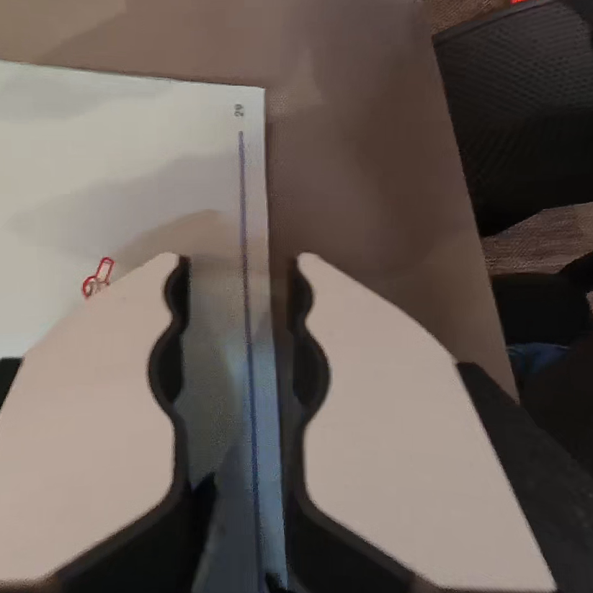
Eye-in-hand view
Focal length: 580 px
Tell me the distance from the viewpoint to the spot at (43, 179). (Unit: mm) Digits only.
139
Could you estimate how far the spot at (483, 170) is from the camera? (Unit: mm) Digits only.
245
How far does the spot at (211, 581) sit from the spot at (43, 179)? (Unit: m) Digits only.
0.104
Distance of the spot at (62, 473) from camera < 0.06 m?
no
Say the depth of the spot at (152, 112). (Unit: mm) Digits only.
155
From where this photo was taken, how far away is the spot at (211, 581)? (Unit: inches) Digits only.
5.1
